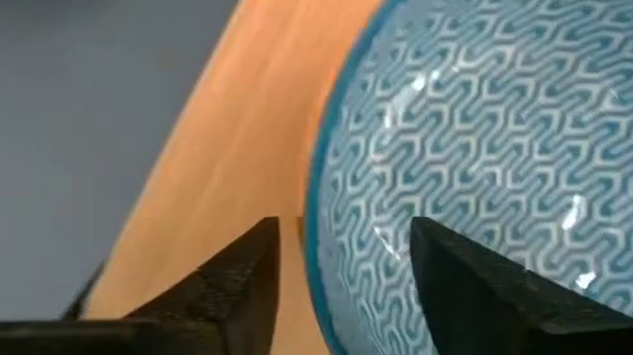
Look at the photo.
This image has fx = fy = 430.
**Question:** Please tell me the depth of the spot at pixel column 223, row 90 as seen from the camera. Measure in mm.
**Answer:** The camera is 118 mm from the spot at pixel column 223, row 90.

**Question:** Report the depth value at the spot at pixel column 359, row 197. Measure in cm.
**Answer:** About 11.6 cm from the camera.

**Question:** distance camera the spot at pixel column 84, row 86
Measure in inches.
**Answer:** Close to 9.5 in.

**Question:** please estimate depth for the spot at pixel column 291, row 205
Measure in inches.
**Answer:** Its depth is about 5.0 in.

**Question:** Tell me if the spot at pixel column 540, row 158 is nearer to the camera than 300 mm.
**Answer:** yes

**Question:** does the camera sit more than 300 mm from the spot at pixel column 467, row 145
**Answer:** no

